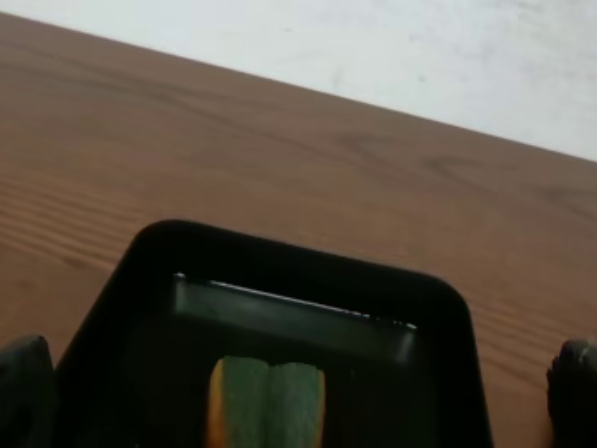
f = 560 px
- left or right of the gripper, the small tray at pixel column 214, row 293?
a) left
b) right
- a
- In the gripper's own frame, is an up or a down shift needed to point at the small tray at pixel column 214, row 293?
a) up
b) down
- b
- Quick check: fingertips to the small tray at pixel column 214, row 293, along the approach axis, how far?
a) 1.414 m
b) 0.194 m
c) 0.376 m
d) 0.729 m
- b
